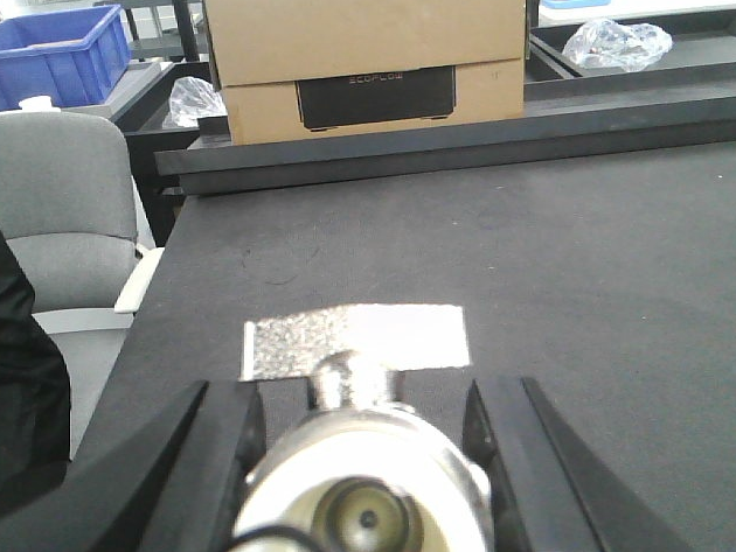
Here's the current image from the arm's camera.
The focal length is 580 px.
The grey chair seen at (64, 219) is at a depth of 1100mm.
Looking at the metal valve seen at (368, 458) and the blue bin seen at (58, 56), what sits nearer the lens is the metal valve.
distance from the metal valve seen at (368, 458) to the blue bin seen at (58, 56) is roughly 1479mm
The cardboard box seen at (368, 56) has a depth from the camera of 834mm.
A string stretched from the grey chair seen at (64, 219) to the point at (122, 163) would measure 183mm.
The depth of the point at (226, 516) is 82mm.
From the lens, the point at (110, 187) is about 1047mm away.
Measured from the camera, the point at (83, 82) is 1321mm away.
